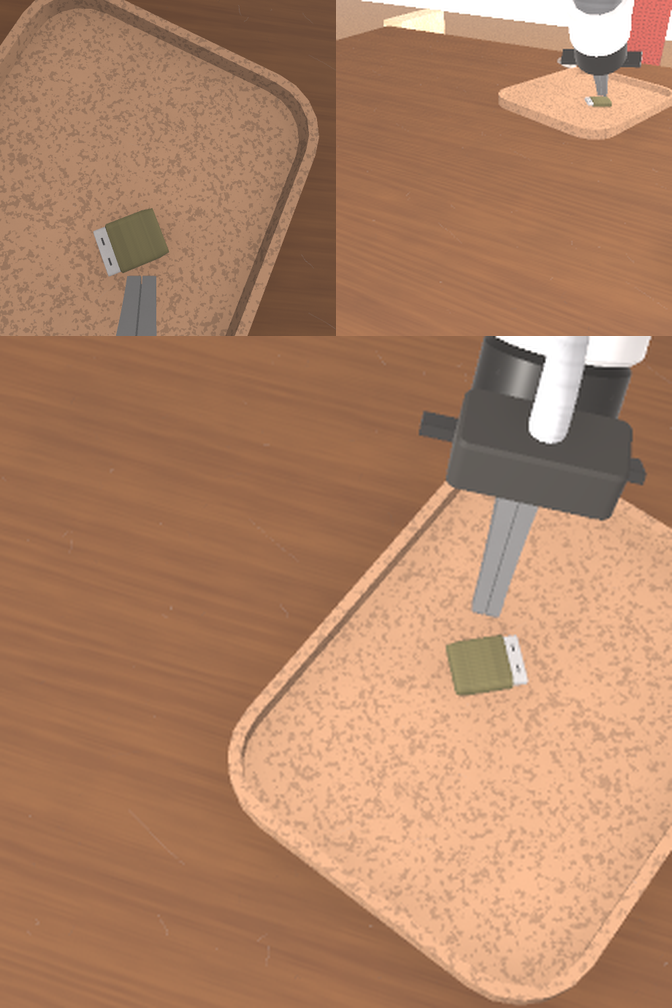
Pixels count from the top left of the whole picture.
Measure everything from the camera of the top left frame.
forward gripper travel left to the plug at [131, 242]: 2.4cm
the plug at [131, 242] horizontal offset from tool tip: 0.8cm left
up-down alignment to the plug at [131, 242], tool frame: 0.5cm up
